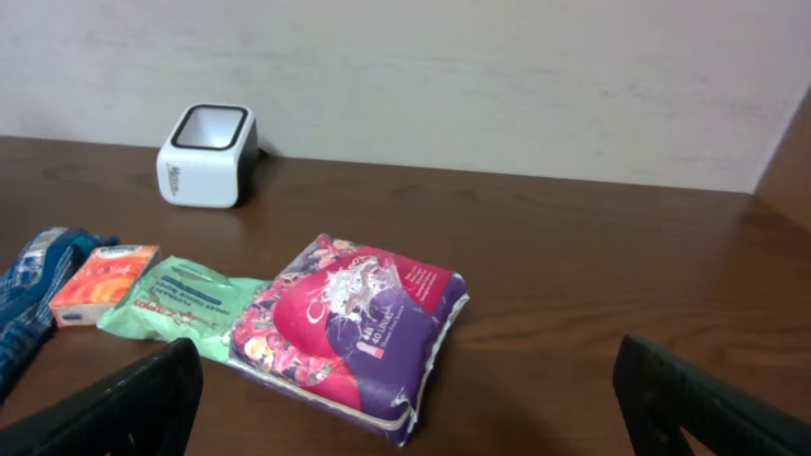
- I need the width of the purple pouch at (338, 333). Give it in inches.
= 5
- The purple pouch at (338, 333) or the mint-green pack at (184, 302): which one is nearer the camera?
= purple pouch
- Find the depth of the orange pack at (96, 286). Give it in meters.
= 0.30
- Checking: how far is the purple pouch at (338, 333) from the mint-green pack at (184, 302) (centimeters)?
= 13
